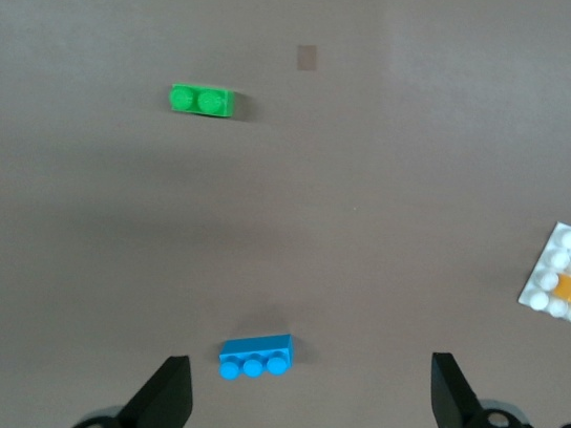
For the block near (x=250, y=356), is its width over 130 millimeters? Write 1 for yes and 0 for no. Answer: 0
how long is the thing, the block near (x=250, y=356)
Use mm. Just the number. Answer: 97
